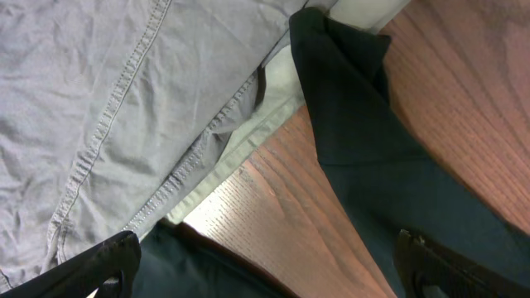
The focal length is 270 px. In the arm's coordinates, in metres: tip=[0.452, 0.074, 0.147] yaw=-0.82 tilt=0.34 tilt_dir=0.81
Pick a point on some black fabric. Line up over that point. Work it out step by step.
Black fabric: pixel (398, 193)
Spot straight below the gripper: (269, 166)
Offset right in the image ≈ 0.119 m
Offset up in the image ≈ -0.023 m
Image right, in the arm's axes = (cos(yaw), sin(yaw)) = (cos(-0.82), sin(-0.82)) = (0.682, -0.731)
Image up, in the arm's axes = (-sin(yaw), cos(yaw)) = (0.731, 0.682)
Move = offset right × image right + offset up × image up = 0.119 × (0.682, -0.731) + (-0.023) × (0.731, 0.682) = (0.064, -0.103) m
Target = tip + move = (0.452, 0.074) + (0.064, -0.103) = (0.516, -0.029) m
Distance to move = √(0.064² + (-0.103)²) = 0.121 m
Lined up already (within 0.02 m)? 0.121 ≥ 0.02, so no
